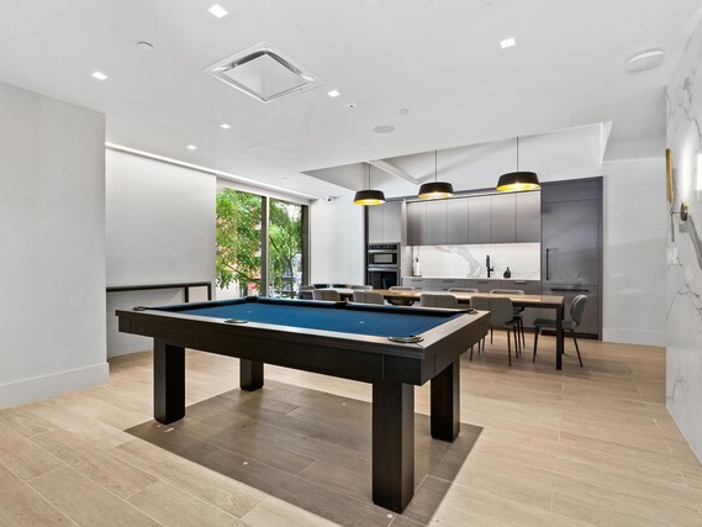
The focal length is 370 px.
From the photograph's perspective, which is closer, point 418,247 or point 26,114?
point 26,114

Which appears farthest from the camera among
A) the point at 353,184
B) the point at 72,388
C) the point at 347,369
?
the point at 353,184

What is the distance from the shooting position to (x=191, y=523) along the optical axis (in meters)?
1.78

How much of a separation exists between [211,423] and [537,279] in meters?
6.14

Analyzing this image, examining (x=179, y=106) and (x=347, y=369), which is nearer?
(x=347, y=369)

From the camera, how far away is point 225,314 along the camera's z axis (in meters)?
3.09

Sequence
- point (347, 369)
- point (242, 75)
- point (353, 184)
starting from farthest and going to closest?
1. point (353, 184)
2. point (242, 75)
3. point (347, 369)

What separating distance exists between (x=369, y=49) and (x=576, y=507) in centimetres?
310

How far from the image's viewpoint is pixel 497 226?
715 cm

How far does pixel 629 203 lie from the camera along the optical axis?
581cm

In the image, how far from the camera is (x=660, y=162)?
558 centimetres

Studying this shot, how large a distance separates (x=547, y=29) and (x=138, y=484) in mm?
3780

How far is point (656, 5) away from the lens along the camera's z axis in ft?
7.35

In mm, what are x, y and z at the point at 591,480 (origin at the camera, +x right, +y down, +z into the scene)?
(1396, 1260, 2144)

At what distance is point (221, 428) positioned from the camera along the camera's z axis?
280cm

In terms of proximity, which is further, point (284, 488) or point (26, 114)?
point (26, 114)

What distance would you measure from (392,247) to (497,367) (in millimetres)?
4014

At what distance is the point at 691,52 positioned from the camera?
2.54 m

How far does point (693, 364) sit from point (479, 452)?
1576mm

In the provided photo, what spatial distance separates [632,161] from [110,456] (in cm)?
743

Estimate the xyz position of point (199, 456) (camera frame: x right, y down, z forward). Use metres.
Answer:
(-1.00, 1.26, 2.41)

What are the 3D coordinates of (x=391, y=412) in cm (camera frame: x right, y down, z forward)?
(21, 77, 191)

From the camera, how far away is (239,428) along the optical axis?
2.80 metres
